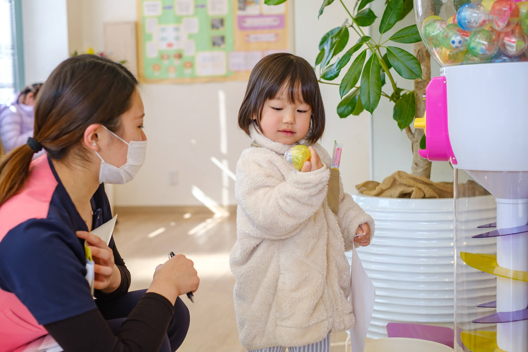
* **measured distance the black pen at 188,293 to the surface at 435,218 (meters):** 0.83
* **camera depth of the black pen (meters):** 1.51
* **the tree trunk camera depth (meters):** 2.37
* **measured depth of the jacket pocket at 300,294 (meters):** 1.60
